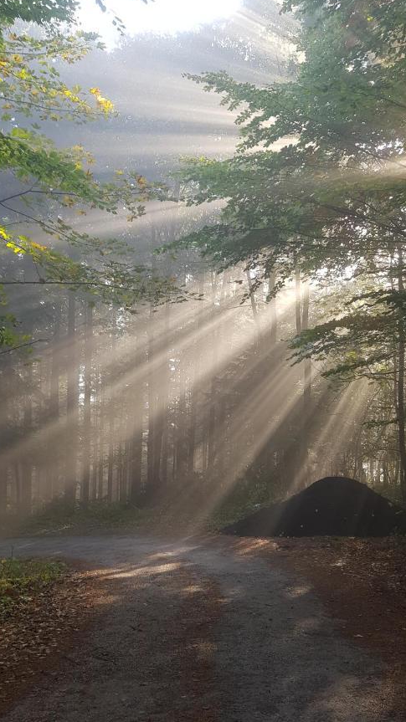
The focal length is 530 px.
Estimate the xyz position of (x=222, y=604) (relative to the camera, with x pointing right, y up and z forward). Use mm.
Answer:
(306, -3877, 8463)

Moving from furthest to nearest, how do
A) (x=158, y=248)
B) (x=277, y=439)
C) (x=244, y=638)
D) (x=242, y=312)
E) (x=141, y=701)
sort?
(x=242, y=312) > (x=277, y=439) > (x=158, y=248) > (x=244, y=638) > (x=141, y=701)

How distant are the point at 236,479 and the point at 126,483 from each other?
12.6m

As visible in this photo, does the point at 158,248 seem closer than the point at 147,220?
Yes

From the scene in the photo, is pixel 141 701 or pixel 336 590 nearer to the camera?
pixel 141 701

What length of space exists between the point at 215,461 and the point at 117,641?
866 inches

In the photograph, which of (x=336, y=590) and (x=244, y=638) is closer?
(x=244, y=638)

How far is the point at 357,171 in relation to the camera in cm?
995

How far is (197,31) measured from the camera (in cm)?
2893

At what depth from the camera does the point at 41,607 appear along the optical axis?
28.2 ft

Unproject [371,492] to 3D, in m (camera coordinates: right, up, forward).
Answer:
(4.34, -3.39, 13.72)

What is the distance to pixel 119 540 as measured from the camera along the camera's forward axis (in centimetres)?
1813

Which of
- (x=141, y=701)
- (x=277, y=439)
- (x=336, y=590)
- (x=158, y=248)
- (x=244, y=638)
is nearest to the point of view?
(x=141, y=701)

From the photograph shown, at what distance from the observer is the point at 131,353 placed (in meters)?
35.5

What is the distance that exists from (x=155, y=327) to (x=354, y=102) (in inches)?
955

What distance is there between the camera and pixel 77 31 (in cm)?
973

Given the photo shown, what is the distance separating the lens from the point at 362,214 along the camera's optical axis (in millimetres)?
10188

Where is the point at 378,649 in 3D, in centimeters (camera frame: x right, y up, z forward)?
(208, -342, 629)

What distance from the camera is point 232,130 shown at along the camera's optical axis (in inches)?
1072

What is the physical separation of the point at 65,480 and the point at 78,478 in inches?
213

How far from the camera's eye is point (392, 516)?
13218 mm

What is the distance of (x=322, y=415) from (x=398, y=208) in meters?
14.4

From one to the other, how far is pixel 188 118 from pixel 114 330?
1266 cm
